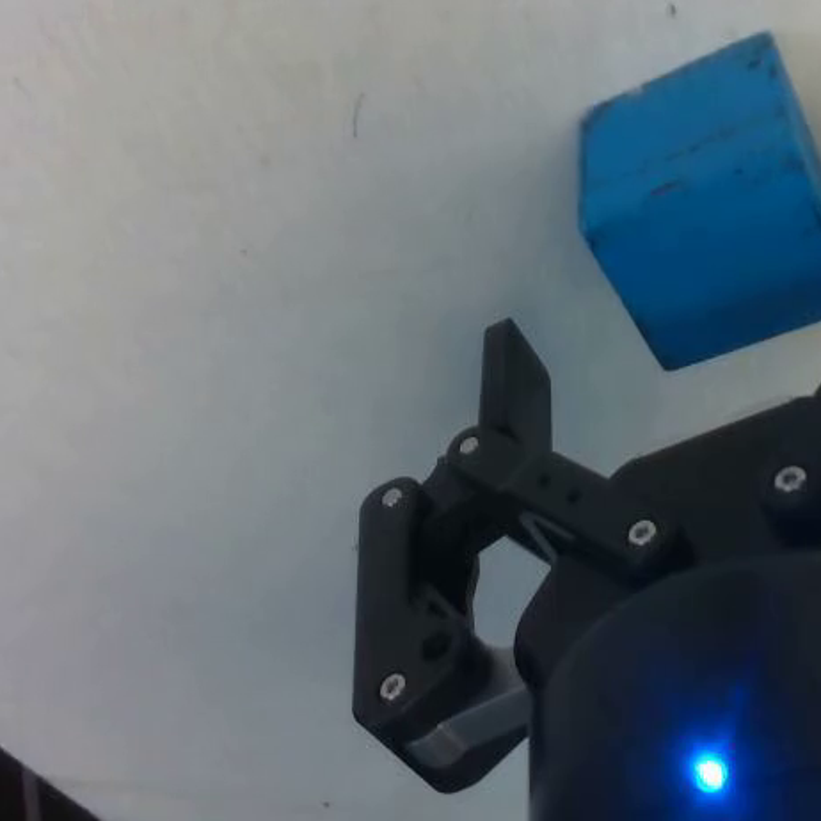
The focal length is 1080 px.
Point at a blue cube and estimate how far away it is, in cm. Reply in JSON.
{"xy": [718, 199], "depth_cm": 22.8}
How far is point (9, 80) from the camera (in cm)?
26.7
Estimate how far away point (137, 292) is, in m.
0.31
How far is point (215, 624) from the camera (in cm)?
43.1
